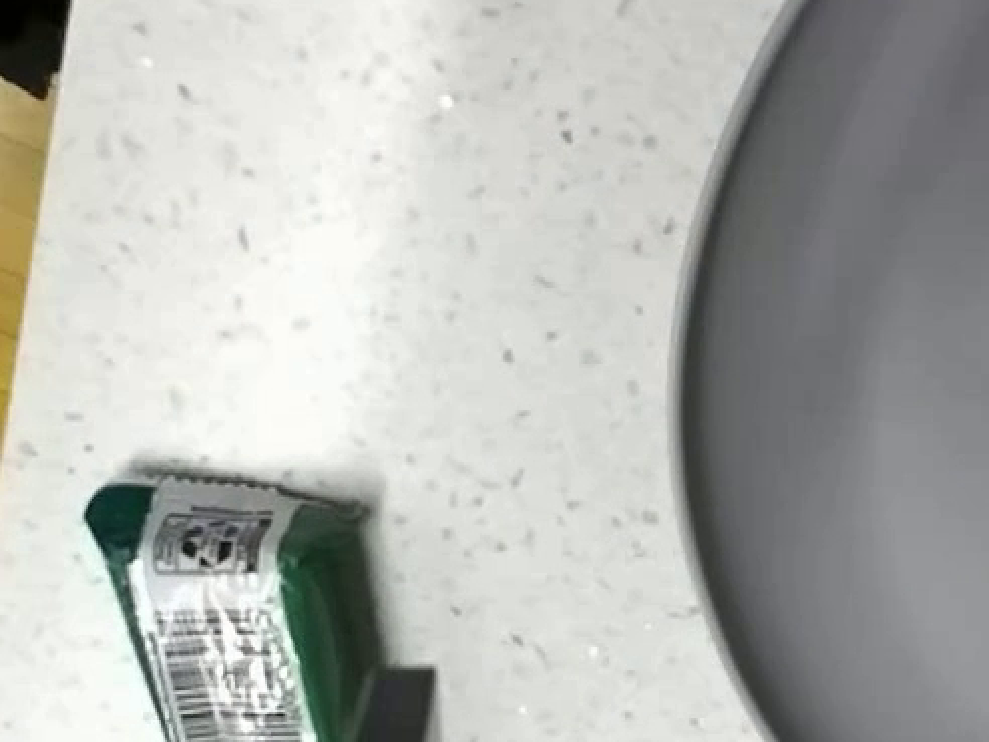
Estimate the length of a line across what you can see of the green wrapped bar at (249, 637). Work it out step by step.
Real size ~ 4.8 cm
Edges: (145, 673), (372, 596)
Size in pixels = sqrt((372 - 145)**2 + (673 - 596)**2) = 240 px
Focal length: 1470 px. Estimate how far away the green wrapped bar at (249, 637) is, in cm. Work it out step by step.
Distance = focal length * real size / size in pixels = 1470 * 4.8 / 240 = 29.4 cm
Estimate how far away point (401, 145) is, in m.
0.262
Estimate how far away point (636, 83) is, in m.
0.248
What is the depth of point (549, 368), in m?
0.275
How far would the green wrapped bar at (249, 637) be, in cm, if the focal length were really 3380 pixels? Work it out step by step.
Distance = focal length * real size / size in pixels = 3380 * 4.8 / 240 = 67.6 cm
